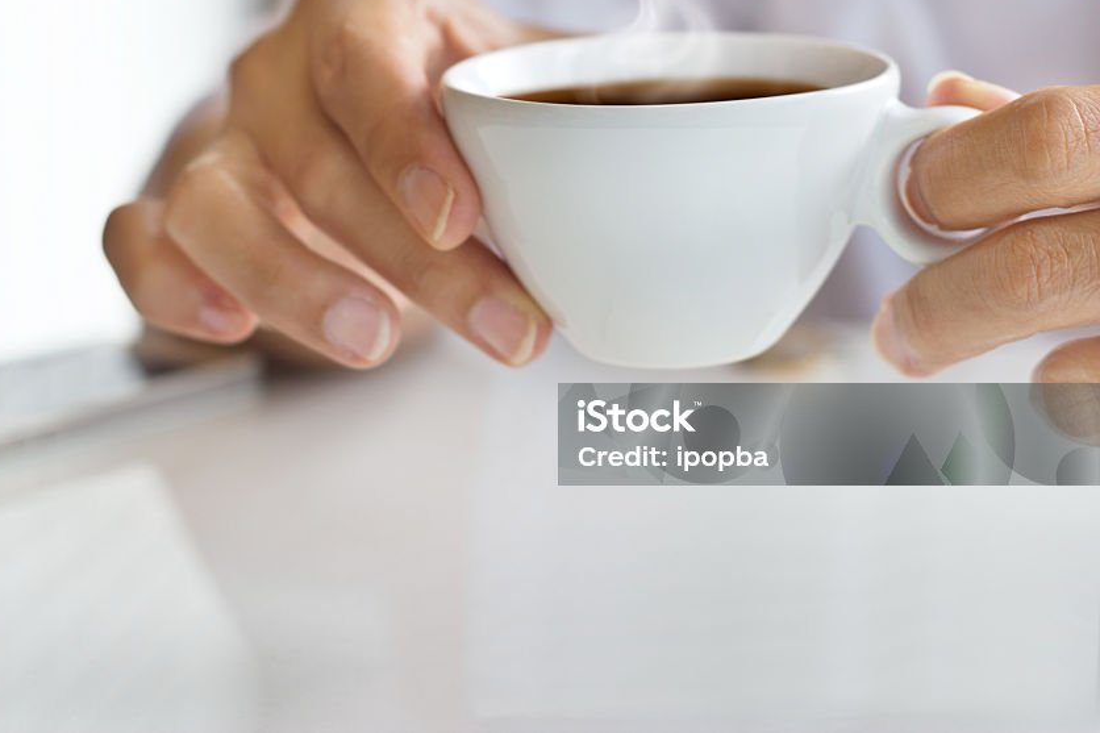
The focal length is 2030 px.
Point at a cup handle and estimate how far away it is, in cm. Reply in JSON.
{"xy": [892, 178], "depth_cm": 37.1}
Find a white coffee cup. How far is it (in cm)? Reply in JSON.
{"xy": [686, 186], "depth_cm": 35.6}
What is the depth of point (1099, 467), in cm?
41.4
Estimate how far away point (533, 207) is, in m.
0.370
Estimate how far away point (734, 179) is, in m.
0.356
